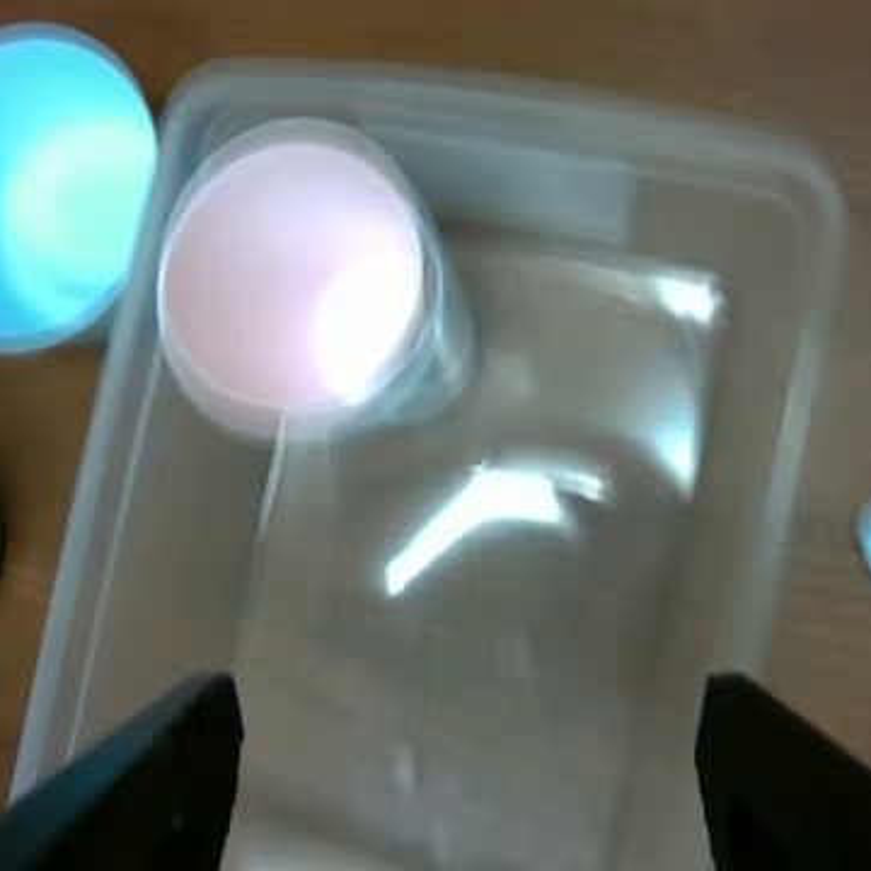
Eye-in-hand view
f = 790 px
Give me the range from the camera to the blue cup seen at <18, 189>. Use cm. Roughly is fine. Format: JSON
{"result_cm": 34}

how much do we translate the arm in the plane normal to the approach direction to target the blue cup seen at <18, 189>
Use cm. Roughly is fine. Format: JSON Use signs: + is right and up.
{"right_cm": -19, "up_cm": 3}

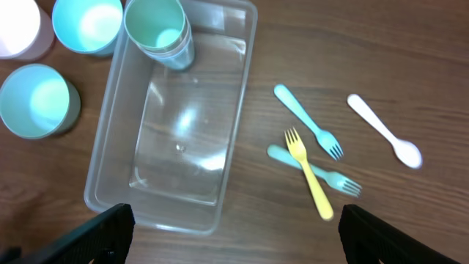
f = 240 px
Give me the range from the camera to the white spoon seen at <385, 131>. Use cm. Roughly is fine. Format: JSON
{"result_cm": 39}

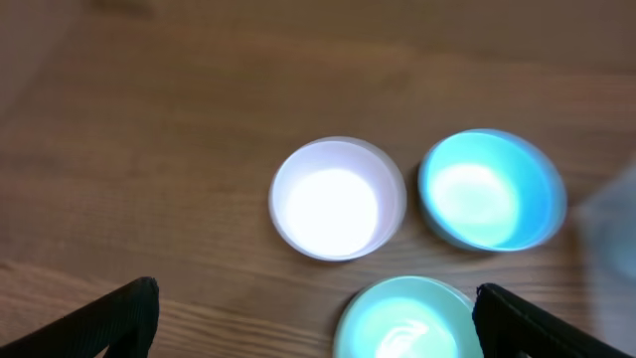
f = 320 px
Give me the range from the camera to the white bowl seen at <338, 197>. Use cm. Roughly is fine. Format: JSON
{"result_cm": 35}

